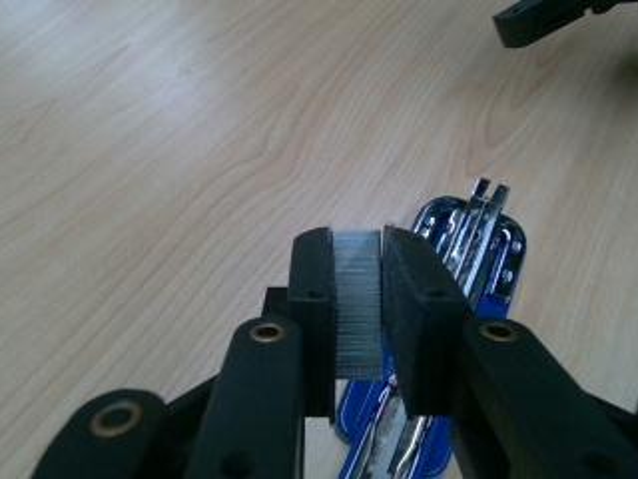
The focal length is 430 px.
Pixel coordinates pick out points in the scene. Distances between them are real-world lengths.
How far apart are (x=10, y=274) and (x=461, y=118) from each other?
28.3 centimetres

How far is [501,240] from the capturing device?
0.707 feet

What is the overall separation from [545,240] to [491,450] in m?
0.197

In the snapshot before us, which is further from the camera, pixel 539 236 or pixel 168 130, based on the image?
pixel 168 130

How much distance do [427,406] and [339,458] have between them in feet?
0.392

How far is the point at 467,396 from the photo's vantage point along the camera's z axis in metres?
0.071

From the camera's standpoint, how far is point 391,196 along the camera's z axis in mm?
252

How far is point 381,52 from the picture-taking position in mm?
320

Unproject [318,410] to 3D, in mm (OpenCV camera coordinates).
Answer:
(0, 33, 83)

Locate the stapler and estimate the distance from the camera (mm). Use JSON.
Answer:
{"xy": [471, 248], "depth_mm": 211}

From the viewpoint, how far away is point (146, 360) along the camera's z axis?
206 mm

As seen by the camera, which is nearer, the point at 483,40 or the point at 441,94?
the point at 441,94

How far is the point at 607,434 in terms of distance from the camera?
2.01 inches

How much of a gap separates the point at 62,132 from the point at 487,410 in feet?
1.029

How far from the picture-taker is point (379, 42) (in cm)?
32.6

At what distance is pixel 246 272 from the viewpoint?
9.00 inches

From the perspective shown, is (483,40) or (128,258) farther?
(483,40)

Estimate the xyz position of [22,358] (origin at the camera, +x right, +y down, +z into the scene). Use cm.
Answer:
(-14.5, 5.8, 20.7)
